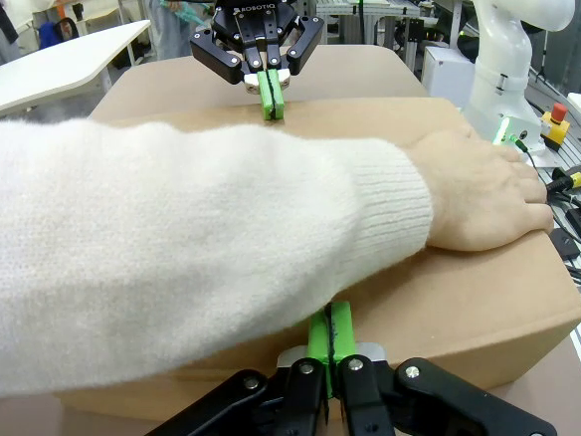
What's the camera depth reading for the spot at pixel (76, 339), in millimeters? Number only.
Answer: 84
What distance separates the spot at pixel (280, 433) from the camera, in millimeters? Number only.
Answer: 73
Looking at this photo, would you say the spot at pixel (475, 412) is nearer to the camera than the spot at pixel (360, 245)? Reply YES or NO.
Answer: YES
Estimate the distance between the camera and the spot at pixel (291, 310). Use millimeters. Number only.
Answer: 117
